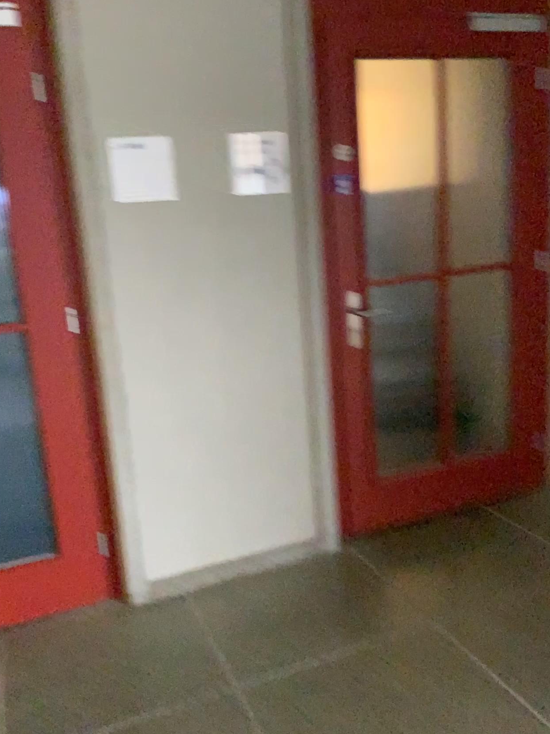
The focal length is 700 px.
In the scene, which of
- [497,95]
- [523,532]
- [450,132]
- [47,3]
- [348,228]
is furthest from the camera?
[450,132]

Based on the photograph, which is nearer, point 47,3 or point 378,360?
point 47,3

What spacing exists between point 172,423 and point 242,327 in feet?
1.48

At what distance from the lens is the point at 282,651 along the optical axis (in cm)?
231

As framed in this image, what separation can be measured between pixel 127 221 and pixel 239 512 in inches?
48.3

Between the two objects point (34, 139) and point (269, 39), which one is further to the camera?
point (269, 39)

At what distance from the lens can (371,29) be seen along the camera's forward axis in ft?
8.96

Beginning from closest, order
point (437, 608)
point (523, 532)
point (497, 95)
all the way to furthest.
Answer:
point (437, 608)
point (523, 532)
point (497, 95)

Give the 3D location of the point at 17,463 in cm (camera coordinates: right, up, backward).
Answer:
(-92, -34, -249)

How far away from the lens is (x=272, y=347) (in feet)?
9.02

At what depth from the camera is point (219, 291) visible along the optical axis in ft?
8.62

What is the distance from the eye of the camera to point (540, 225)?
3.16 m

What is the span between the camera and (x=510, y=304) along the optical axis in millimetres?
3181

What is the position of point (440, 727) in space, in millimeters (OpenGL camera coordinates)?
(455, -989, -1943)

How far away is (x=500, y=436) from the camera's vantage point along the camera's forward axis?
3323 millimetres

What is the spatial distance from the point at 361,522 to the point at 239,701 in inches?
46.2

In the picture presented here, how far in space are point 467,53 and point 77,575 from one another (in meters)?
2.62

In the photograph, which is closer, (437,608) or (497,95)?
(437,608)

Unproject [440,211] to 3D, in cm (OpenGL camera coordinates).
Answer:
(82, 76, -344)

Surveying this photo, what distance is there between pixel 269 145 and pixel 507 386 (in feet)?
5.19

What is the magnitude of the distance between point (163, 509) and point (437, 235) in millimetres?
1870

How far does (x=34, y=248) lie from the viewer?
2.40m

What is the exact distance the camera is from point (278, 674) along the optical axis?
2196 mm
